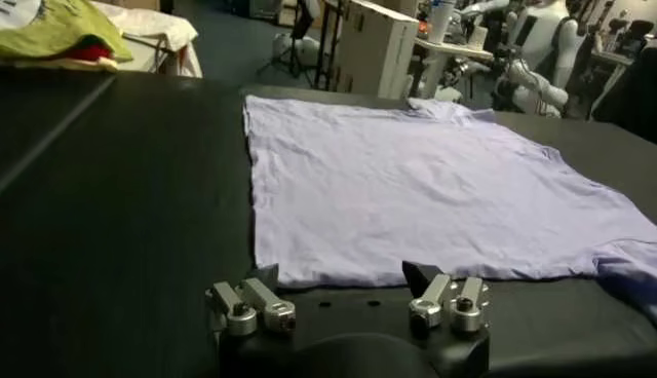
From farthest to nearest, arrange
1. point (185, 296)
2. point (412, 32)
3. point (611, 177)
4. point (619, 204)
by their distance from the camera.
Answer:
point (412, 32)
point (611, 177)
point (619, 204)
point (185, 296)

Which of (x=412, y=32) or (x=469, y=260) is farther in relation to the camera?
(x=412, y=32)

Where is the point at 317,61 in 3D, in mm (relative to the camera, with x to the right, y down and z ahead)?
(-116, -1387, 3638)

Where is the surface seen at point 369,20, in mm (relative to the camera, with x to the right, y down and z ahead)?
(184, -766, 1517)

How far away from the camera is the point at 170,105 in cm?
51.3

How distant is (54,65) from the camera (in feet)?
1.81

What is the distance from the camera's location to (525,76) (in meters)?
1.72

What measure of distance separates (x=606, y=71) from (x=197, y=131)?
4475 millimetres

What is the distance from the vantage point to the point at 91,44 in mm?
562

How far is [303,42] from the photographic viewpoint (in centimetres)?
360.0

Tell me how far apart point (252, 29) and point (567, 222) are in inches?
209.36

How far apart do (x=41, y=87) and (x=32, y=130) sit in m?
0.14

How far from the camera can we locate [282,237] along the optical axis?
0.31 metres

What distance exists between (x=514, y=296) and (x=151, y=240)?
1.070ft

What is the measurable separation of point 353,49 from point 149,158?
4.972 feet

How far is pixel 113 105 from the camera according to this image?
48.2cm

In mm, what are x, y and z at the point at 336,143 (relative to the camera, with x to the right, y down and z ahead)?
(11, -68, 499)

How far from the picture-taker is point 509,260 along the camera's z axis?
0.34 m

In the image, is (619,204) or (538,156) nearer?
(619,204)

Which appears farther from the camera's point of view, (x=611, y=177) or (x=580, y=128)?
(x=580, y=128)

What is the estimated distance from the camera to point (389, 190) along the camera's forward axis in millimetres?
418

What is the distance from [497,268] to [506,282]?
0.62 inches

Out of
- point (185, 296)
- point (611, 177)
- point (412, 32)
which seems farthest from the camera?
point (412, 32)
